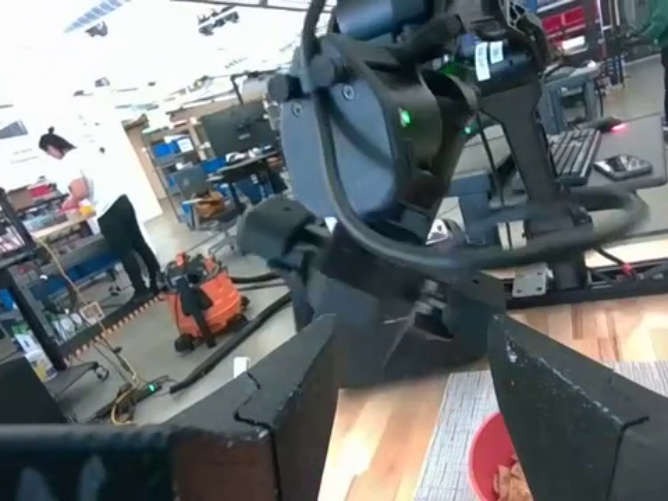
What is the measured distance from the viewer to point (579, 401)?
64 millimetres

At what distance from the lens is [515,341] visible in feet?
0.283

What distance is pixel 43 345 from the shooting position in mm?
3162

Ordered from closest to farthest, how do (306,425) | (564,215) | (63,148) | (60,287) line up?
(306,425), (564,215), (60,287), (63,148)

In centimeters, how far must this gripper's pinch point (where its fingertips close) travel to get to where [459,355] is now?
51.5

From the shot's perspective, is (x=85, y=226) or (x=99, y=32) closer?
(x=85, y=226)

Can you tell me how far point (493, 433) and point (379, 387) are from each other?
24.2 centimetres

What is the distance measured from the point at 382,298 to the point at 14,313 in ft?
13.733

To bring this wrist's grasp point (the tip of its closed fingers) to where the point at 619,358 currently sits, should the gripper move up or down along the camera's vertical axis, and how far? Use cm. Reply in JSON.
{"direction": "down", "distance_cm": 10.8}

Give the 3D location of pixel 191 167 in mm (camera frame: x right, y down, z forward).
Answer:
(-1503, -881, 4960)

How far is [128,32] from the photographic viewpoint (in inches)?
189.15

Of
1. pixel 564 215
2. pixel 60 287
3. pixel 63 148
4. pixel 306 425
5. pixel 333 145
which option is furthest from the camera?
pixel 63 148

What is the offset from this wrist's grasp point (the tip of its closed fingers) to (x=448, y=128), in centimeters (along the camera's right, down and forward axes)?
(4.4, -8.8, 14.0)

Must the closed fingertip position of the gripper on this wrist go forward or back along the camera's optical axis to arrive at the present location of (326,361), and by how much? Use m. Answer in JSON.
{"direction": "back", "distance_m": 0.021}

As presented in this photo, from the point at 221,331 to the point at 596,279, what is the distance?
274.4 cm

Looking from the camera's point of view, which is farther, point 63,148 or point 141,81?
point 141,81

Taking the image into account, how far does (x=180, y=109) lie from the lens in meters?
5.079

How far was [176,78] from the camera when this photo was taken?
4.982 metres

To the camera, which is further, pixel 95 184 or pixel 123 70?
pixel 123 70

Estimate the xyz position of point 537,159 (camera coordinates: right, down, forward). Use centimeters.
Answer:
(24.7, -11.0, 52.4)

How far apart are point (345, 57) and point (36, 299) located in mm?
3712

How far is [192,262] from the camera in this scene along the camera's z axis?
3.059 meters

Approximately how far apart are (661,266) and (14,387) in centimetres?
253.6

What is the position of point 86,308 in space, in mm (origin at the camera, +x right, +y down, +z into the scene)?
(-1835, 434, 3527)

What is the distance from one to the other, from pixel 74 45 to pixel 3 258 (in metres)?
2.988

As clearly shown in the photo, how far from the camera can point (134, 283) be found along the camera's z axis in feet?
13.501

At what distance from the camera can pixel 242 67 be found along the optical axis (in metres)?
4.997
